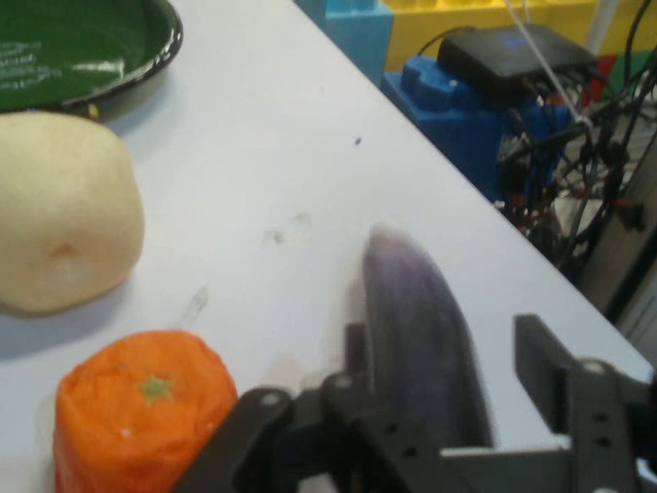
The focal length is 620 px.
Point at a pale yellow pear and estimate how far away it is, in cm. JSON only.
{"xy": [62, 211], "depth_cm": 21.2}
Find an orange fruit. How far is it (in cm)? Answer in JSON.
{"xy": [143, 410], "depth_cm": 16.6}
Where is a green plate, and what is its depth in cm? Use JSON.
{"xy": [92, 40], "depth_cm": 42.0}
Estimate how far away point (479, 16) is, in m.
1.344
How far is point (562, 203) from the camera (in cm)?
71.4
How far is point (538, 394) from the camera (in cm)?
15.9
